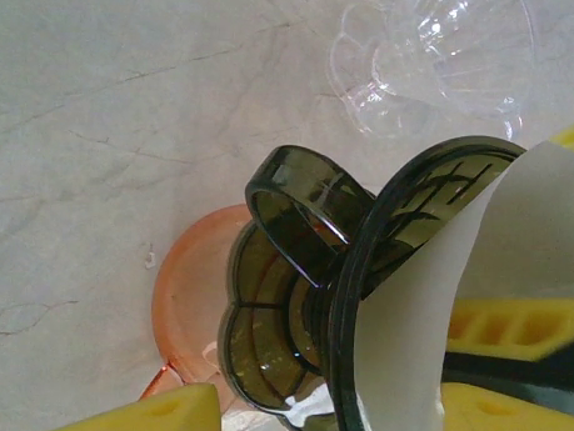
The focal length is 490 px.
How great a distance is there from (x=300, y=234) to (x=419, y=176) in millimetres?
43

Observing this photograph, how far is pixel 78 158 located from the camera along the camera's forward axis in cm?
23.5

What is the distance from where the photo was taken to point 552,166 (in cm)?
12.1

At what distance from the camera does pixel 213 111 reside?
0.883 feet

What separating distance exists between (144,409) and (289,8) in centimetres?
27.1

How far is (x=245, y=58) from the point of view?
28.2 cm

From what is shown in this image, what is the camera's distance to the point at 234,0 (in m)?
0.28

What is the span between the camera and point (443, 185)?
5.24 inches

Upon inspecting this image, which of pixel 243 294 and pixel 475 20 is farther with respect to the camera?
pixel 475 20

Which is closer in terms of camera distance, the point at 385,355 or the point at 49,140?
the point at 385,355

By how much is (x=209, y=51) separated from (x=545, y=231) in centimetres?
20.3

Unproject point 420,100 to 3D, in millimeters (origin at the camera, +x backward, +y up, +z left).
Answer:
(-345, 82, -95)

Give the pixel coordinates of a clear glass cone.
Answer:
(455, 28)

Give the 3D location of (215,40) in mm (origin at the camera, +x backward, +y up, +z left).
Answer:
(-274, 96, 39)

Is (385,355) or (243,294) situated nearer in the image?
(385,355)

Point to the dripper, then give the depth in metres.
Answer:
[269, 299], 0.172 metres

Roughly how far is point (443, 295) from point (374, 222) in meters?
0.02

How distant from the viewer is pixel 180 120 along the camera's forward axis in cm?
26.0

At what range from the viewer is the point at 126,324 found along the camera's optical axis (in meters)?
0.24
